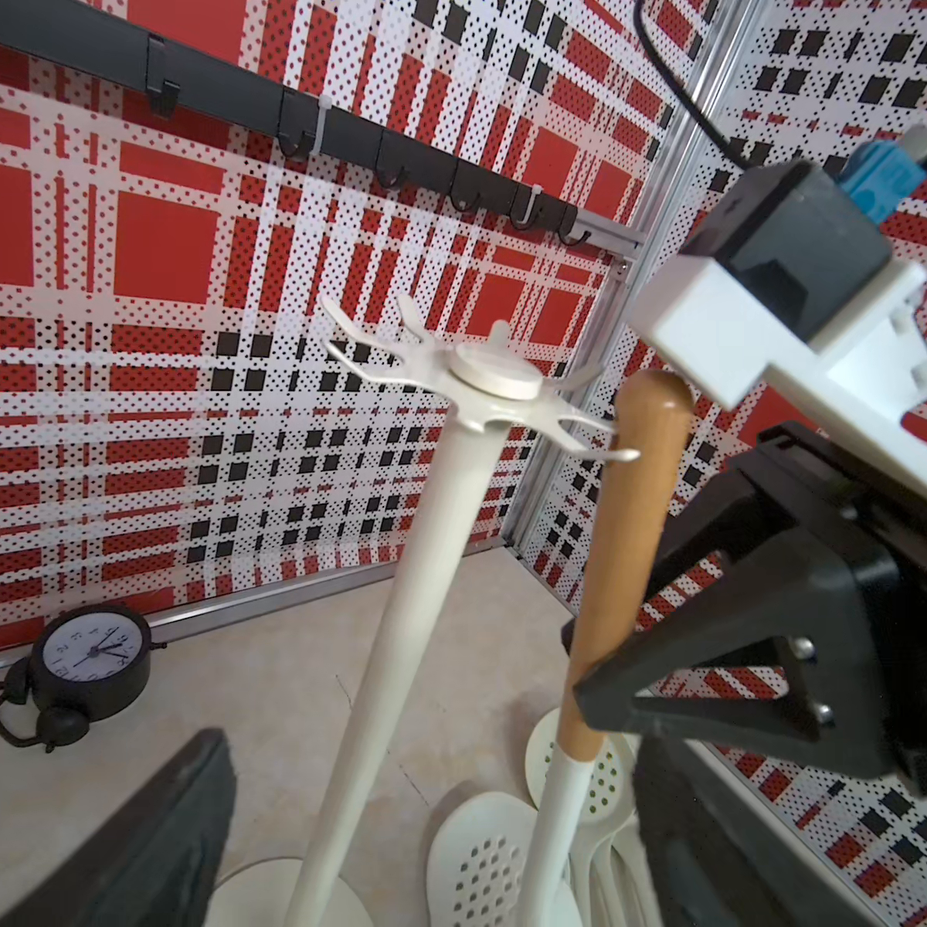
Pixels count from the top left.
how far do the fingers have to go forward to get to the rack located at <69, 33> 27 cm
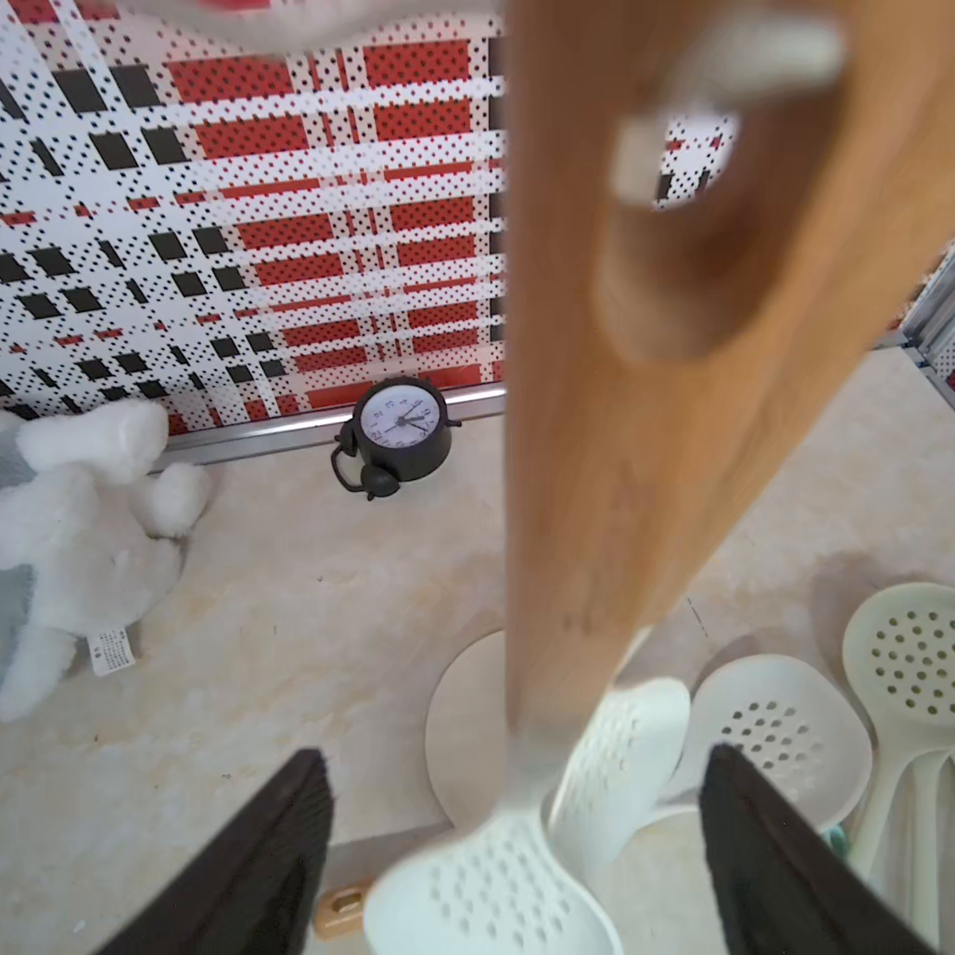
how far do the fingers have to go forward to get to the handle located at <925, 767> 18 cm
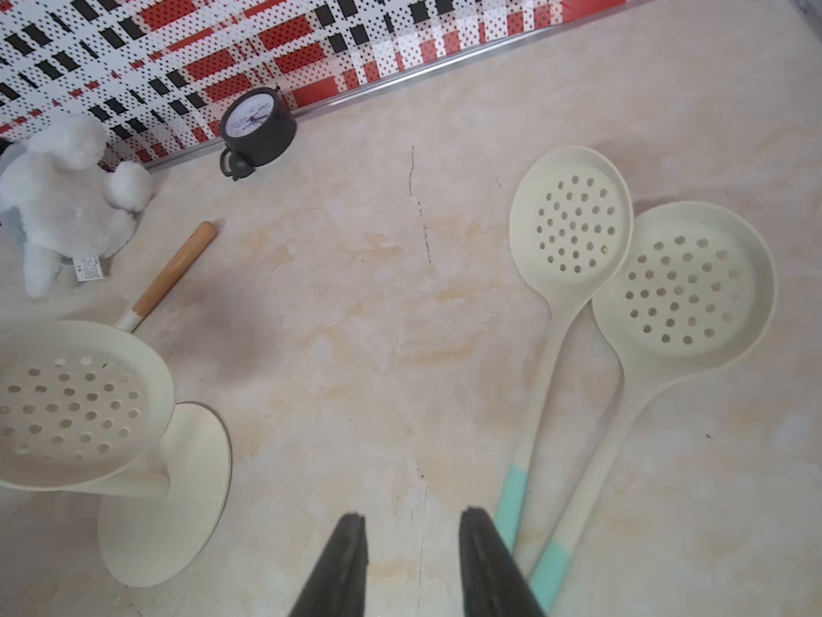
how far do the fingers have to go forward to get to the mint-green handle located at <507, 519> 12 cm
